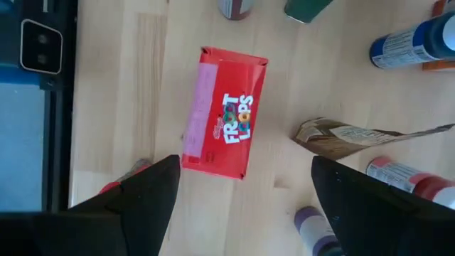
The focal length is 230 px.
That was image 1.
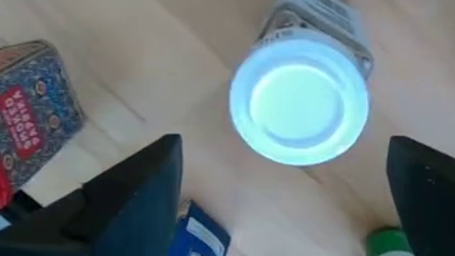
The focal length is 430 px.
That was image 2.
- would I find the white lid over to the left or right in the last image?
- Right
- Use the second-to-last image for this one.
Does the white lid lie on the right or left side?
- Right
